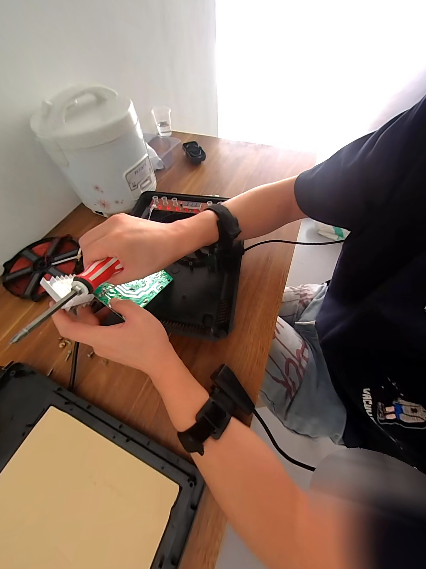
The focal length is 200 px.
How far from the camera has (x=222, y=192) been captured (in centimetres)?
58.1

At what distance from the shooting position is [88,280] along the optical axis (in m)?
0.221

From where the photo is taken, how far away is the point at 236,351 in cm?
35.1

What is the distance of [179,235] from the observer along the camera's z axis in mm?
276

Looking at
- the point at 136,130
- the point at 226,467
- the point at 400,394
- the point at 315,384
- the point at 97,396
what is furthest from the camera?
the point at 136,130

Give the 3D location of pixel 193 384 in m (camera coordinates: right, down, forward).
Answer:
(-0.026, 0.134, 0.269)

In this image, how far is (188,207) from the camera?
1.554 ft

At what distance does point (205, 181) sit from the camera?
0.605 meters

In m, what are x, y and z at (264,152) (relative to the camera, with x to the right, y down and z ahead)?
(0.182, -0.464, 0.706)

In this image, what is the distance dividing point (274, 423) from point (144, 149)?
0.762 metres

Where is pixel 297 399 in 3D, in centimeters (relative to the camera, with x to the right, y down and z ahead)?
(17.1, 23.4, 40.6)

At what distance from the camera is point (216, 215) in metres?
0.301

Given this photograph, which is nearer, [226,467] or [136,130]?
[226,467]

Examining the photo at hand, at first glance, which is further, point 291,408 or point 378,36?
point 378,36

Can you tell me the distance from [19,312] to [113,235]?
343 millimetres

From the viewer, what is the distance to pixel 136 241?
0.802ft

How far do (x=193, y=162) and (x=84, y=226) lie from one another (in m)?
0.394

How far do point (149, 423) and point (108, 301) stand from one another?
0.190 metres

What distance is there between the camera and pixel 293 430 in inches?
17.15

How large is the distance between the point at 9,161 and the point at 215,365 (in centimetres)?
65.5

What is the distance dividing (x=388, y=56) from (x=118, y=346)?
57.80 inches

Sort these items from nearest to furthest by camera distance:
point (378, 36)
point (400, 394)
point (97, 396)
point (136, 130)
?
point (400, 394), point (97, 396), point (136, 130), point (378, 36)
